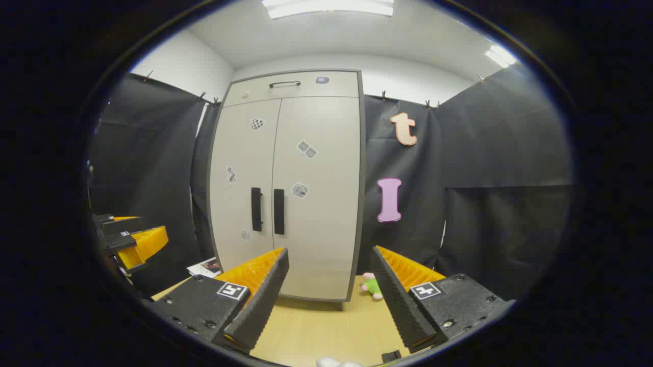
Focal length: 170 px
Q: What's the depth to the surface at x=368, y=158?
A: 103.9 cm.
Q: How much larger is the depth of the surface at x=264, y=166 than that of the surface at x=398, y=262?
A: 36.3 cm.
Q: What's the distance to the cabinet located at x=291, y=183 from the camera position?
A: 46.9 cm.
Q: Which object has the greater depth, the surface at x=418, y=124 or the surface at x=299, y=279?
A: The surface at x=418, y=124.
